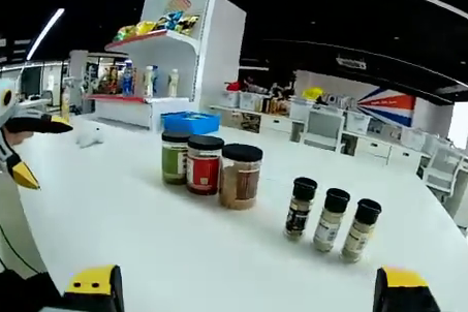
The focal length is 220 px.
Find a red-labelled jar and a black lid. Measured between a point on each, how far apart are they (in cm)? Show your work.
Red-labelled jar: pixel (205, 149), depth ≈ 45.5 cm
Black lid: pixel (237, 152), depth ≈ 43.1 cm
Offset in the image plane ≈ 7.0 cm
Depth offset = 45.5 - 43.1 = 2.4 cm
Distance = sqrt(offset in the image plane^2 + depth offset^2) = sqrt(7.0^2 + 2.4^2) = 7.4 cm
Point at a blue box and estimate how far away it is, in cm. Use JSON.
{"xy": [193, 123], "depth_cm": 99.9}
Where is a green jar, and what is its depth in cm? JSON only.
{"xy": [175, 142], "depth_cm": 48.3}
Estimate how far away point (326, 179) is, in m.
0.70
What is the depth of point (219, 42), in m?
2.96
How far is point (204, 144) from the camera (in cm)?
45.4
